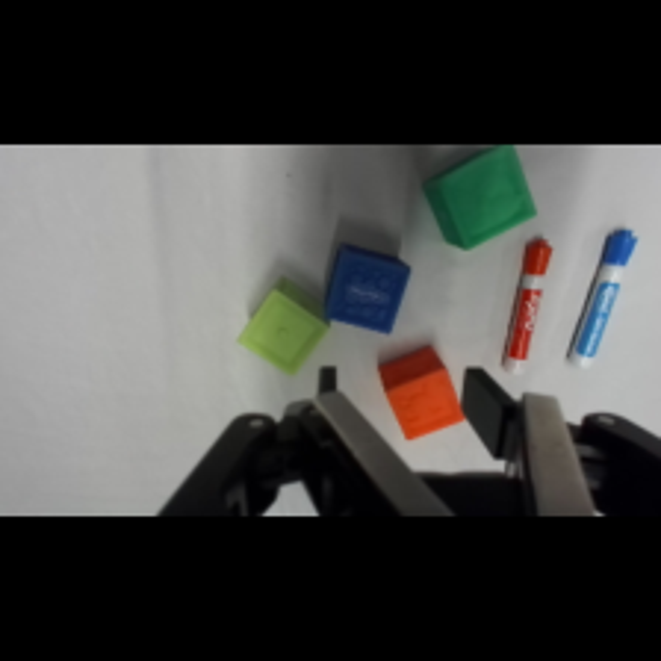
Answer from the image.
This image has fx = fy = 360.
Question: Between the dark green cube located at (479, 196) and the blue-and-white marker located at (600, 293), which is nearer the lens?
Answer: The dark green cube

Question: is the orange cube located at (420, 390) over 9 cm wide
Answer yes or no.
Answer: No

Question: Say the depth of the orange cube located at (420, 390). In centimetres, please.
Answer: 31.2 cm

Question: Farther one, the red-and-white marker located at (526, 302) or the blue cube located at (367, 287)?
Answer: The red-and-white marker

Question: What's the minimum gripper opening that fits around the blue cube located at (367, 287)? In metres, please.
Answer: 0.058 m

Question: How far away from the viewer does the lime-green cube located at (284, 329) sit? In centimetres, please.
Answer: 29.2 cm

